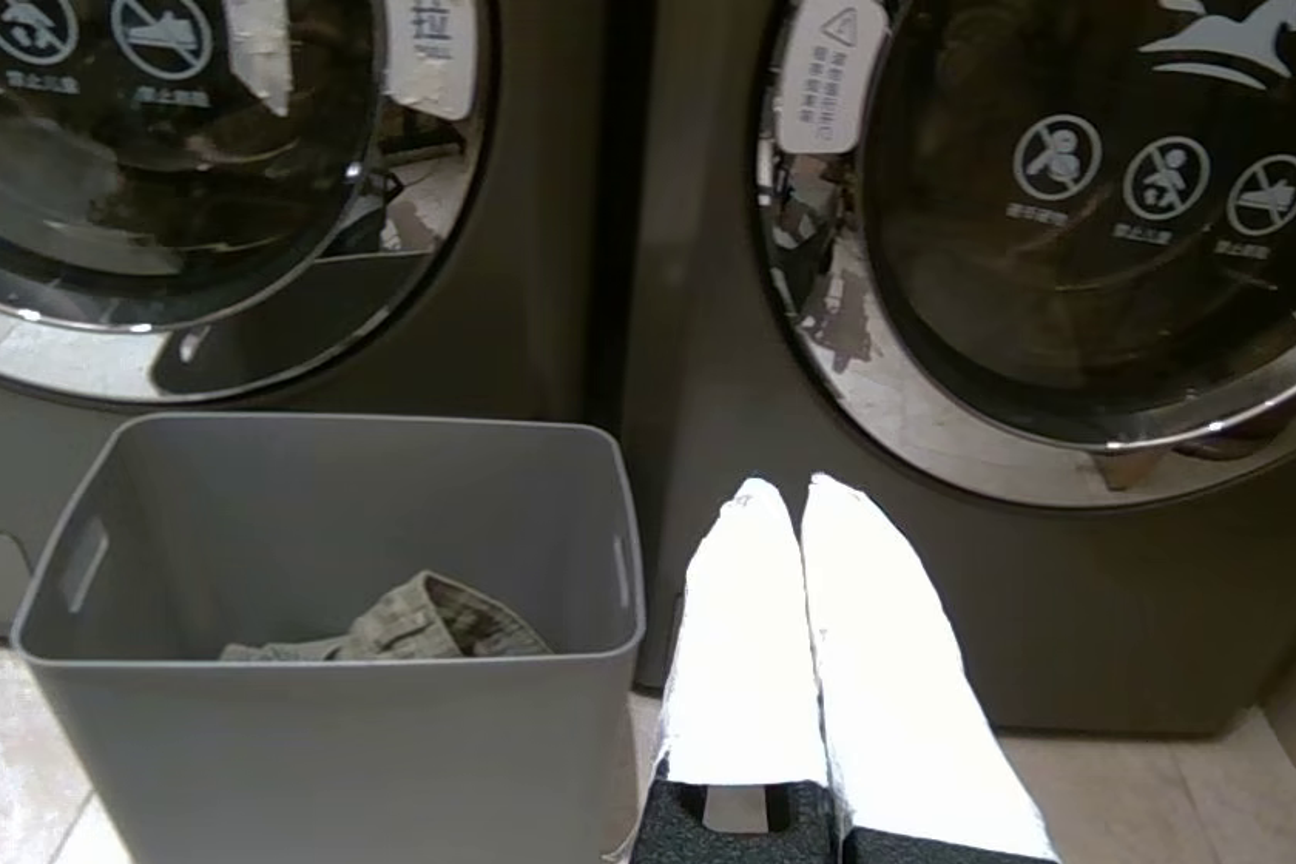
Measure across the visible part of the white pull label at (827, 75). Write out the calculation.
Physical span ~ 5.5 cm
Edge pixels: (780, 63), (868, 86)
Apparent span = sqrt((868 - 780)**2 + (86 - 63)**2) = 91 px
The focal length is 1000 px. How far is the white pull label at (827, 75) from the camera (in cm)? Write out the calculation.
Distance = focal length * physical span / apparent span = 1000 * 5.5 / 91 = 60.4 cm
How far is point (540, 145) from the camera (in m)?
0.67
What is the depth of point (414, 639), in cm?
77.2
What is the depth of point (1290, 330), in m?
0.72
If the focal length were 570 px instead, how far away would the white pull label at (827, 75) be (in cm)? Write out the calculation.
Distance = focal length * physical span / apparent span = 570 * 5.5 / 91 = 34.5 cm
